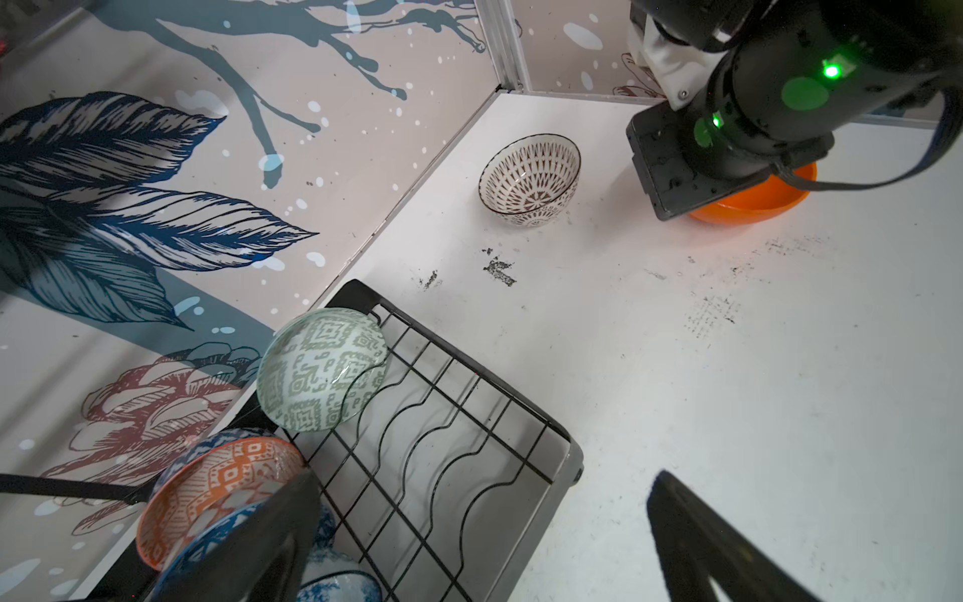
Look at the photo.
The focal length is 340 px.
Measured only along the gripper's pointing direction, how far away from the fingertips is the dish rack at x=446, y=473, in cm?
approx. 14.0 centimeters
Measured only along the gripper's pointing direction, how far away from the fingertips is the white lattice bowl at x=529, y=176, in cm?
approx. 37.6 centimeters
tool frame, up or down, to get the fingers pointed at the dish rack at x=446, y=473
down
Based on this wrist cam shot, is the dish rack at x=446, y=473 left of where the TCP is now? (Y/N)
Y
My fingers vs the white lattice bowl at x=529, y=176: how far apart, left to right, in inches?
2.7 inches right
